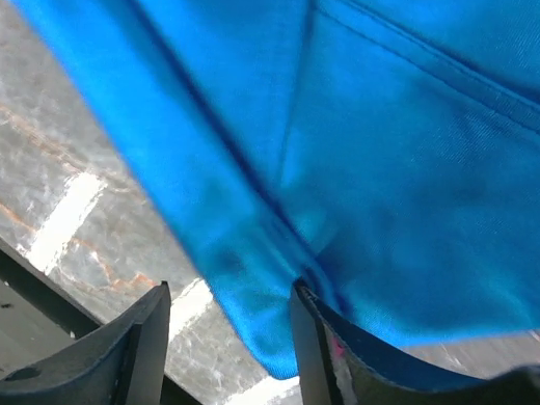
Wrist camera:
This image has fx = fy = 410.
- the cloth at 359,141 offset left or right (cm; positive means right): 4
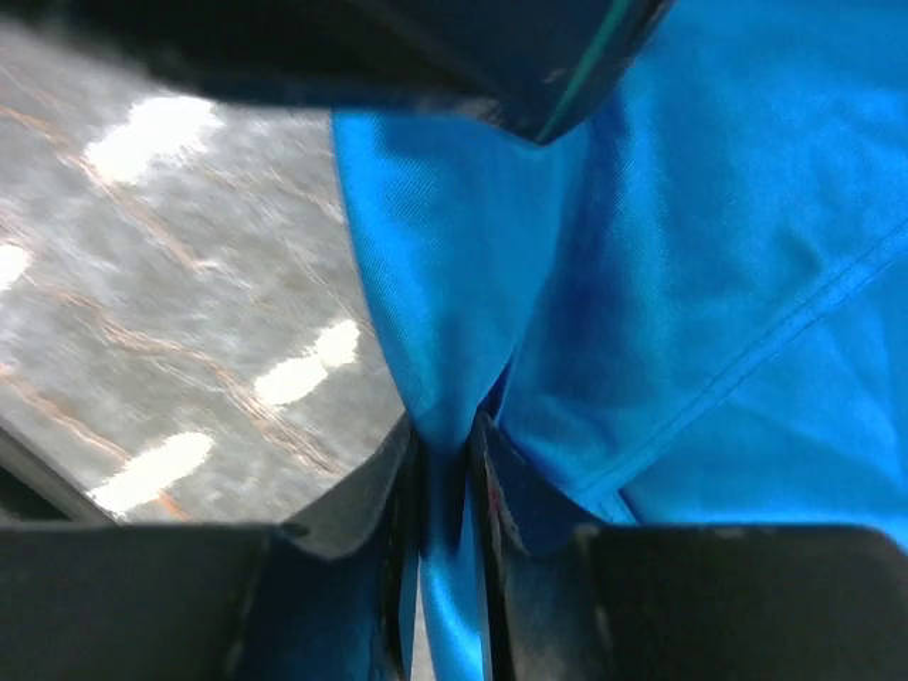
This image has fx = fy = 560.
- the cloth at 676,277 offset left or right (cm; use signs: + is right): 6
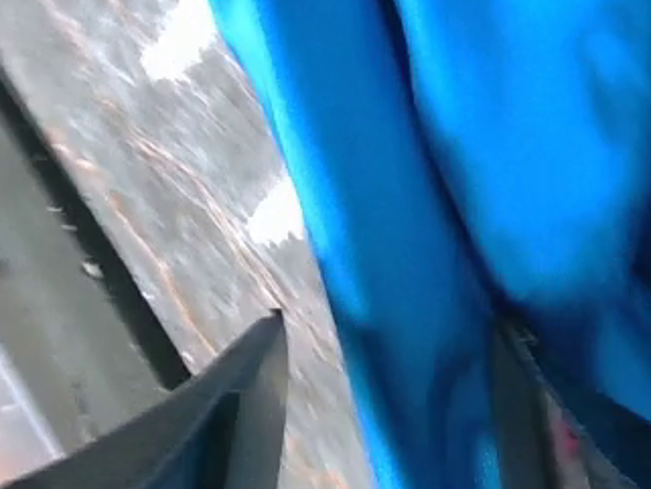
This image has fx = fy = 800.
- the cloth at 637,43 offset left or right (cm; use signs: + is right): 4
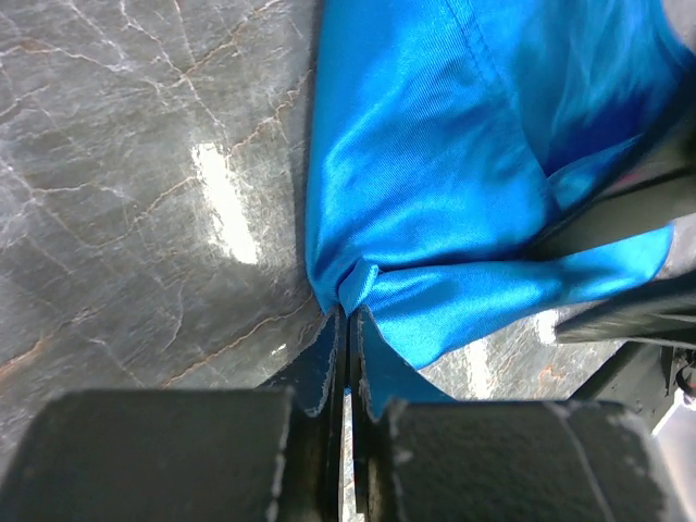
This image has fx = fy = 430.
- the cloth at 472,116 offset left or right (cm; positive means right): 5
